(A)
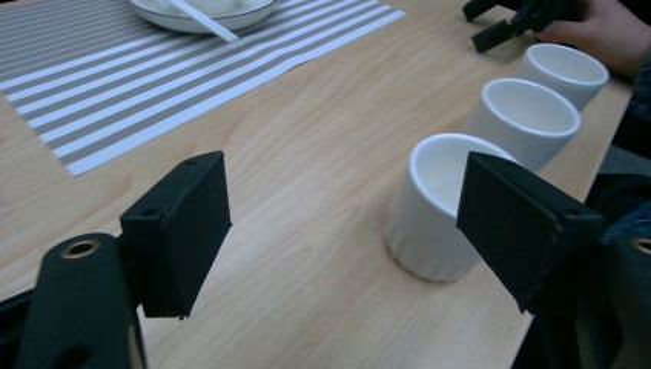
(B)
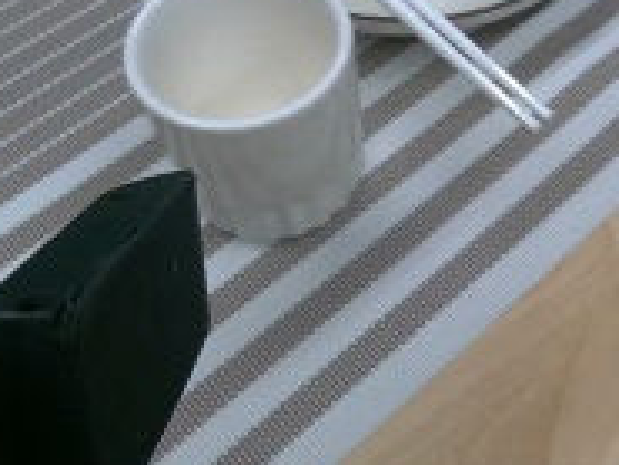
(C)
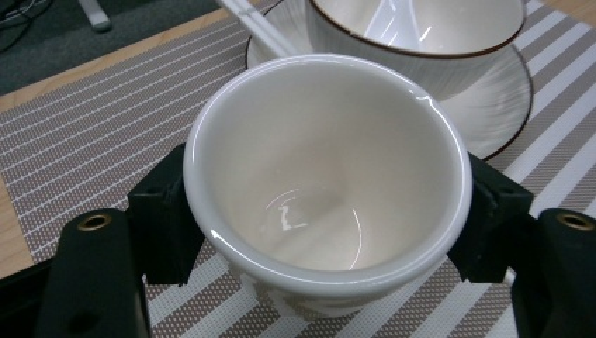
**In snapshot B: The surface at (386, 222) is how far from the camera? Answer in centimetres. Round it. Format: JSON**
{"estimate_cm": 25}

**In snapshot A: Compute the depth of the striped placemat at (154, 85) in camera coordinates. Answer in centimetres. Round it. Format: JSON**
{"estimate_cm": 31}

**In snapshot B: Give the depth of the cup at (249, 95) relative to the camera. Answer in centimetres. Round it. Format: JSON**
{"estimate_cm": 26}

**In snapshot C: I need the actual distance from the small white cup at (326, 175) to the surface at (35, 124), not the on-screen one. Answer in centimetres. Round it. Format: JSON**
{"estimate_cm": 21}

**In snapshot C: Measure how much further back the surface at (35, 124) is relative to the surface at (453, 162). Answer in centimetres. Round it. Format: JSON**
{"estimate_cm": 12}

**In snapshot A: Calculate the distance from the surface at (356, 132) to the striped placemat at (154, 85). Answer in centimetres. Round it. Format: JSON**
{"estimate_cm": 19}

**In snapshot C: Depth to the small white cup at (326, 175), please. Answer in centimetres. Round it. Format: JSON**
{"estimate_cm": 12}

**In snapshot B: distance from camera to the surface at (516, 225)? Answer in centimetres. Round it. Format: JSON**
{"estimate_cm": 25}

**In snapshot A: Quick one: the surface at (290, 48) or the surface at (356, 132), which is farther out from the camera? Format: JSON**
{"estimate": "surface at (290, 48)"}

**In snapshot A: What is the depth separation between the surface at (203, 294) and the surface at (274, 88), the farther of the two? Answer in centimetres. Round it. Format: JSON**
{"estimate_cm": 13}

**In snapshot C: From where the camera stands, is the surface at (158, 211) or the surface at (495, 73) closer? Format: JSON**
{"estimate": "surface at (158, 211)"}

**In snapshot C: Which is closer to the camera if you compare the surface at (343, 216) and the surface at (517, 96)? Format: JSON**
{"estimate": "surface at (343, 216)"}

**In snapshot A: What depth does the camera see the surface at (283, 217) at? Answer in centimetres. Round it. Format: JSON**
{"estimate_cm": 23}

